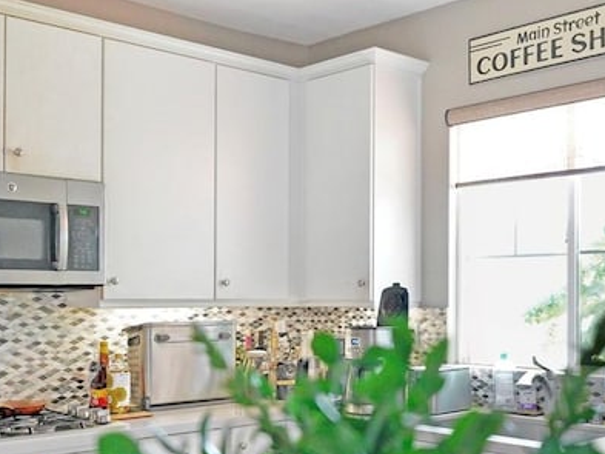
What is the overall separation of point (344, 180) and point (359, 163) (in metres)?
0.11

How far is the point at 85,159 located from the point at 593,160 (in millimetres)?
1957

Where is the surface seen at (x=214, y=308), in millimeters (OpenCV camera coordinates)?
(-399, 375, 3950)

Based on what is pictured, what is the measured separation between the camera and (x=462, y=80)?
3.74 m

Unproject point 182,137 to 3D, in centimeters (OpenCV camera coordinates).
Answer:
(-50, -37, 364)

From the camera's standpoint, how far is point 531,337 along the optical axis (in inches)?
137

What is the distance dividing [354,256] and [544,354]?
905 mm

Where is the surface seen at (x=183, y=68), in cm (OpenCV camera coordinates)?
(-49, -66, 367)

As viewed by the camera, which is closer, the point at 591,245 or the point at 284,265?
the point at 591,245

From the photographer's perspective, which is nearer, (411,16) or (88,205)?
(88,205)

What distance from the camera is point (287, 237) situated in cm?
398

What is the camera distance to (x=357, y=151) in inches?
147

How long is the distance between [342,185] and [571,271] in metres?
1.07

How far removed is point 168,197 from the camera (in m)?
3.58

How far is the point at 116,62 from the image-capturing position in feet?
11.4

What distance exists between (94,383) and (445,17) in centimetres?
218

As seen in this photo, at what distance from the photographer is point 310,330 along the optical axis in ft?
13.7

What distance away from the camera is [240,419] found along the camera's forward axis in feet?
10.9

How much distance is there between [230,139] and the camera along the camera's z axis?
3798mm

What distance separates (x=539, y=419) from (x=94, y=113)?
207cm
